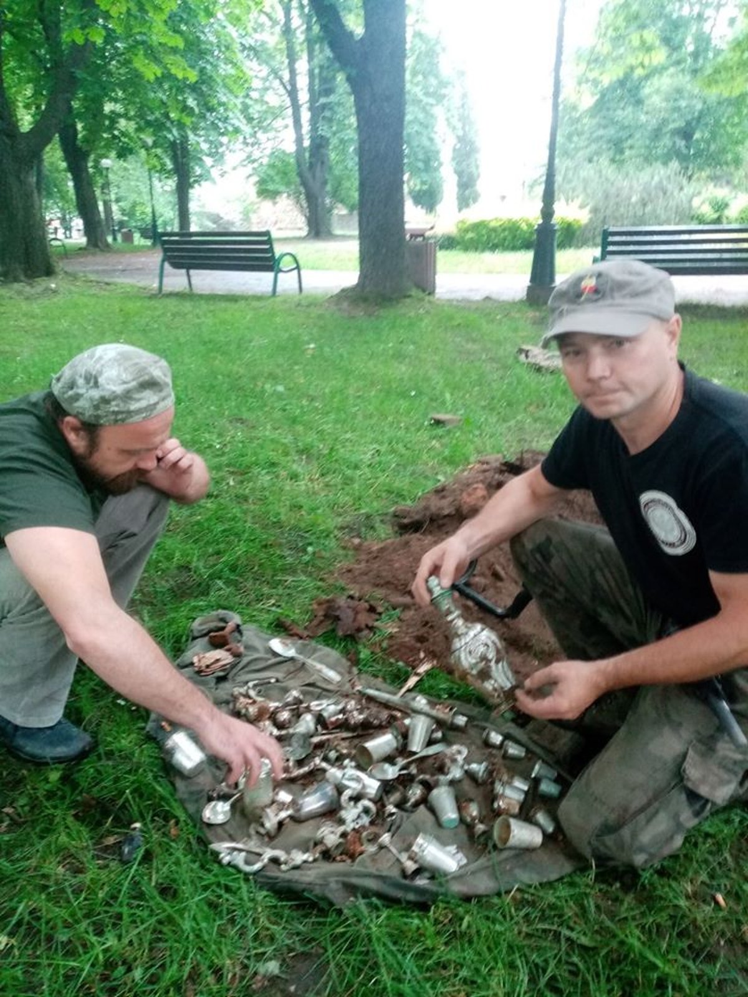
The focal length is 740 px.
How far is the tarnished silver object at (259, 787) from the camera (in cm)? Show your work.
Endpoints: (261, 760), (261, 815)
Physical span: about 17.9 cm
Apparent span = 815 - 760 = 55 px
Depth = focal length * physical span / apparent span = 740 * 17.9 / 55 = 240.8 cm
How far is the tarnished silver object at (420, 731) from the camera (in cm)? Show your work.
Endpoints: (416, 714), (416, 752)
Physical span: about 13.8 cm
Apparent span = 752 - 714 = 38 px
Depth = focal length * physical span / apparent span = 740 * 13.8 / 38 = 268.7 cm
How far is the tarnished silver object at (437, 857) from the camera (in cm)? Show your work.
Endpoints: (413, 842), (465, 864)
Physical span: about 17.0 cm
Apparent span = sqrt((465 - 413)^2 + (864 - 842)^2) = 56 px
Depth = focal length * physical span / apparent span = 740 * 17.0 / 56 = 224.6 cm
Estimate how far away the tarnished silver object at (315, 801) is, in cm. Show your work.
Endpoints: (292, 813), (338, 794)
Physical span: about 16.6 cm
Apparent span = sqrt((338 - 292)^2 + (813 - 794)^2) = 50 px
Depth = focal length * physical span / apparent span = 740 * 16.6 / 50 = 245.7 cm
